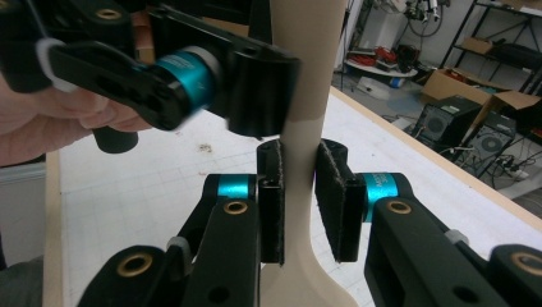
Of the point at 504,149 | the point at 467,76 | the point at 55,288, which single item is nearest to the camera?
the point at 55,288

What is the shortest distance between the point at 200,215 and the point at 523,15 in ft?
11.33

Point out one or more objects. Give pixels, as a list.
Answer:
- wooden handle (306, 96)

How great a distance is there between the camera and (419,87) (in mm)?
2863

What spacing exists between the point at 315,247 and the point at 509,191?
1817 mm

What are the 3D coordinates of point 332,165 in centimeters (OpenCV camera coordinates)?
(1.9, 0.4, 8.4)

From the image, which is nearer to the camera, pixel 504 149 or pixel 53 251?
pixel 53 251

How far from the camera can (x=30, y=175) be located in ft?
3.73

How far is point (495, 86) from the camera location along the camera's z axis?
237.8 cm

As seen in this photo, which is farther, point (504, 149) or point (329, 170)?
point (504, 149)

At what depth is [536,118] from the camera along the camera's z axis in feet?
7.19

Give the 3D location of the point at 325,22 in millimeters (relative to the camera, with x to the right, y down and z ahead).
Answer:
(14, -32, 69)

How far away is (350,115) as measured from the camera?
55.3 centimetres

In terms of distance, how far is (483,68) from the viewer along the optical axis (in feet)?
8.86

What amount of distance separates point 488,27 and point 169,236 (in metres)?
3.48

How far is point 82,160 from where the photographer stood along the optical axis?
33.4cm

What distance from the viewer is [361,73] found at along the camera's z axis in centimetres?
284.3

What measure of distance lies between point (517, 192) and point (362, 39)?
2044 millimetres
